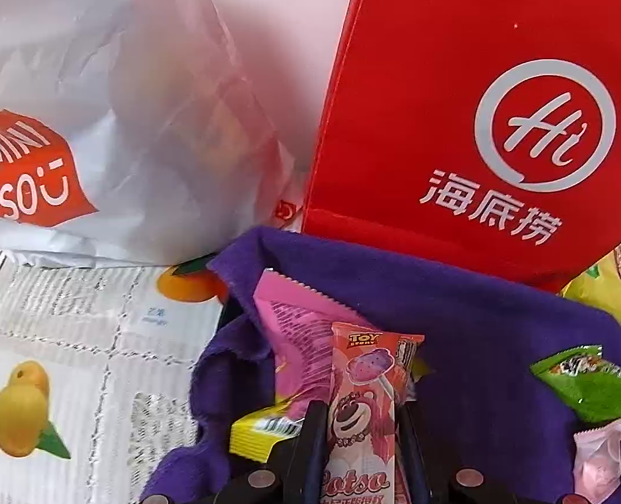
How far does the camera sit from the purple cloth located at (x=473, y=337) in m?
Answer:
0.232 metres
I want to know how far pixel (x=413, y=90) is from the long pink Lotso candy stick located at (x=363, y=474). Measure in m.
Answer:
0.161 metres
